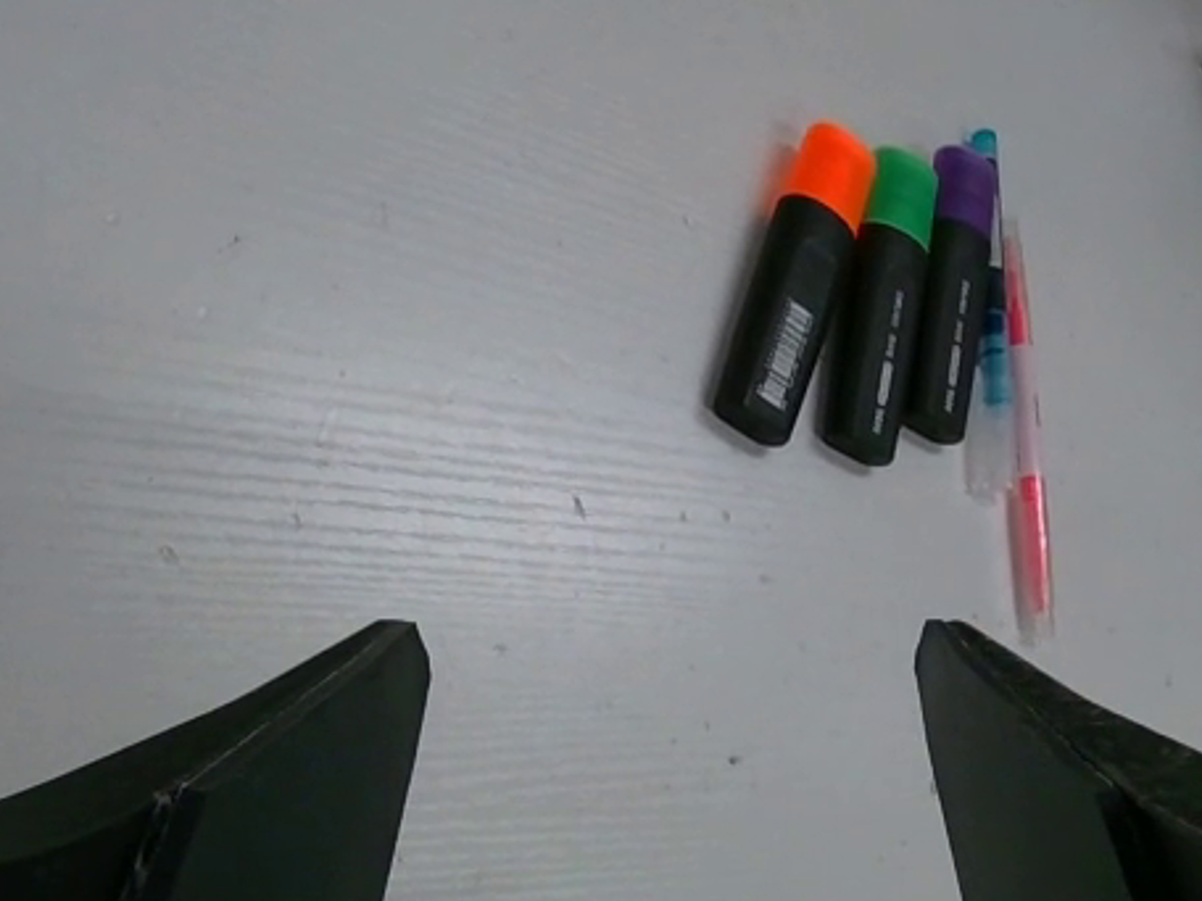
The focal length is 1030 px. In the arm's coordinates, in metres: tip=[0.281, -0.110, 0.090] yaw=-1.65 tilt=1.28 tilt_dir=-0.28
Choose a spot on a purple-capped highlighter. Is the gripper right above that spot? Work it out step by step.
Purple-capped highlighter: pixel (952, 291)
Spot straight below the gripper: (461, 714)
Offset right in the picture ≈ 0.144 m
Offset up in the picture ≈ 0.142 m
Picture right, in the arm's axes = (cos(yaw), sin(yaw)) = (cos(-1.65), sin(-1.65)) = (-0.079, -0.997)
Picture up, in the arm's axes = (-sin(yaw), cos(yaw)) = (0.997, -0.079)
Move = offset right × picture right + offset up × picture up = 0.144 × (-0.079, -0.997) + 0.142 × (0.997, -0.079) = (0.130, -0.155) m
Goal = tip + move = (0.281, -0.110) + (0.130, -0.155) = (0.411, -0.265) m
Length of the move = √(0.130² + (-0.155)²) = 0.202 m
Lined up (within 0.02 m)? 0.202 ≥ 0.02, so no
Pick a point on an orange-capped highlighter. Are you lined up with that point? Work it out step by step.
Orange-capped highlighter: pixel (797, 283)
Spot straight below the gripper: (461, 714)
Offset right in the picture ≈ 0.081 m
Offset up in the picture ≈ 0.122 m
Picture right, in the arm's axes = (cos(yaw), sin(yaw)) = (cos(-1.65), sin(-1.65)) = (-0.079, -0.997)
Picture up, in the arm's axes = (-sin(yaw), cos(yaw)) = (0.997, -0.079)
Move = offset right × picture right + offset up × picture up = 0.081 × (-0.079, -0.997) + 0.122 × (0.997, -0.079) = (0.115, -0.090) m
Goal = tip + move = (0.281, -0.110) + (0.115, -0.090) = (0.396, -0.200) m
Length of the move = √(0.115² + (-0.090)²) = 0.146 m
Lined up (within 0.02 m)? 0.146 ≥ 0.02, so no
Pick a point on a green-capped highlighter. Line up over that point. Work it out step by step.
Green-capped highlighter: pixel (887, 304)
Spot straight below the gripper: (461, 714)
Offset right in the picture ≈ 0.114 m
Offset up in the picture ≈ 0.126 m
Picture right, in the arm's axes = (cos(yaw), sin(yaw)) = (cos(-1.65), sin(-1.65)) = (-0.079, -0.997)
Picture up, in the arm's axes = (-sin(yaw), cos(yaw)) = (0.997, -0.079)
Move = offset right × picture right + offset up × picture up = 0.114 × (-0.079, -0.997) + 0.126 × (0.997, -0.079) = (0.117, -0.124) m
Goal = tip + move = (0.281, -0.110) + (0.117, -0.124) = (0.398, -0.234) m
Length of the move = √(0.117² + (-0.124)²) = 0.170 m
Lined up before the move (within 0.02 m)? 0.170 ≥ 0.02, so no
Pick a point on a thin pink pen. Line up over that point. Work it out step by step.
Thin pink pen: pixel (1024, 475)
Spot straight below the gripper: (461, 714)
Offset right in the picture ≈ 0.188 m
Offset up in the picture ≈ 0.094 m
Picture right, in the arm's axes = (cos(yaw), sin(yaw)) = (cos(-1.65), sin(-1.65)) = (-0.079, -0.997)
Picture up, in the arm's axes = (-sin(yaw), cos(yaw)) = (0.997, -0.079)
Move = offset right × picture right + offset up × picture up = 0.188 × (-0.079, -0.997) + 0.094 × (0.997, -0.079) = (0.079, -0.195) m
Goal = tip + move = (0.281, -0.110) + (0.079, -0.195) = (0.360, -0.305) m
Length of the move = √(0.079² + (-0.195)²) = 0.210 m
Lined up before the move (within 0.02 m)? 0.210 ≥ 0.02, so no
